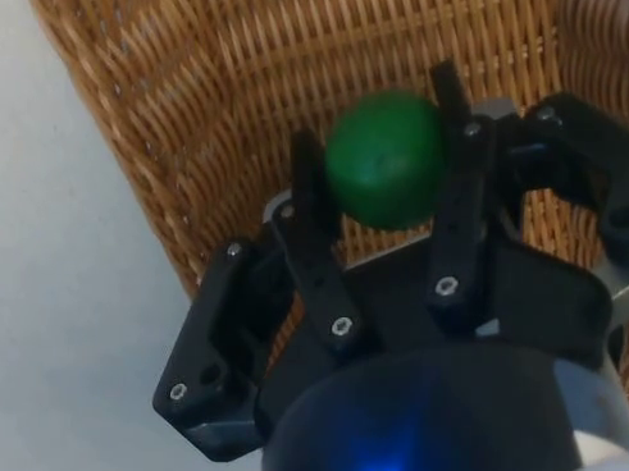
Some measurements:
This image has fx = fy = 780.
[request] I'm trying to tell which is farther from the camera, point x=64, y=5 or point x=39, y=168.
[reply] point x=39, y=168
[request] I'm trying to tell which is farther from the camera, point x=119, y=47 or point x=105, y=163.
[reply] point x=105, y=163
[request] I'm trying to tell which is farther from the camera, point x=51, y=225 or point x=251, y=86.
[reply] point x=51, y=225
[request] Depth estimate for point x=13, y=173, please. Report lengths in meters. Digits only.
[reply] 0.357
